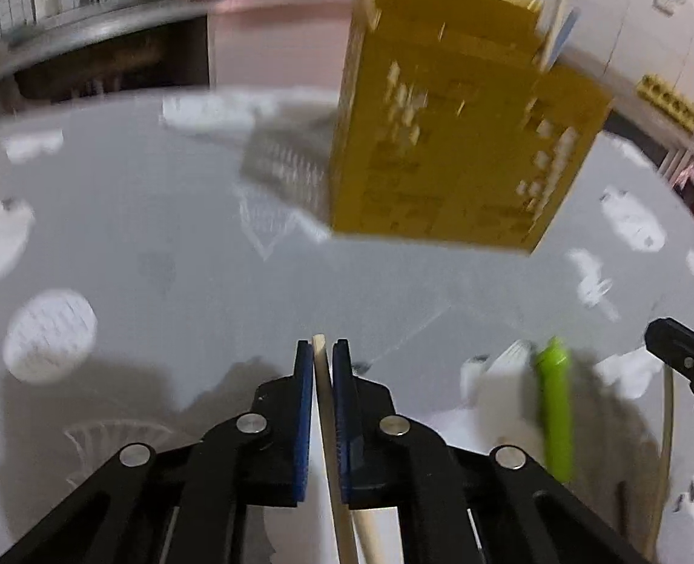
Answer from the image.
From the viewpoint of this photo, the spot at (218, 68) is 84.2 cm away.
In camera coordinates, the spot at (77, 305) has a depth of 16.5 cm.
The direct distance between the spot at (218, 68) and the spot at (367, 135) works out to 89.7 cm.
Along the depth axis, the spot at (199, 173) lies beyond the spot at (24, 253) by 6.7 cm.
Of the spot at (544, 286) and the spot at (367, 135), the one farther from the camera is the spot at (544, 286).
